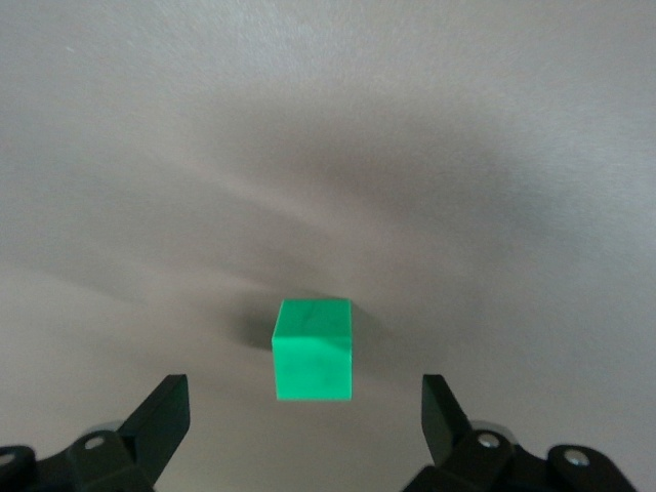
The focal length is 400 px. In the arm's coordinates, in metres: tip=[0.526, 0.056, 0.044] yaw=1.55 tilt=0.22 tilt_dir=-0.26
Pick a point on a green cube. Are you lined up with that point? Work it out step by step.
Green cube: pixel (315, 346)
Spot straight below the gripper: (306, 397)
Gap right in the image ≈ 0.004 m
Gap up in the image ≈ 0.024 m
Image right, in the arm's axes = (cos(yaw), sin(yaw)) = (cos(1.55), sin(1.55)) = (0.021, 1.000)
Image up, in the arm's axes = (-sin(yaw), cos(yaw)) = (-1.000, 0.021)
Move = gap right × image right + gap up × image up = 0.004 × (0.021, 1.000) + 0.024 × (-1.000, 0.021) = (-0.024, 0.005) m
Goal = tip + move = (0.526, 0.056) + (-0.024, 0.005) = (0.502, 0.061) m
Length of the move = √((-0.024)² + 0.005²) = 0.025 m
Lined up (within 0.02 m)? 0.025 ≥ 0.02, so no
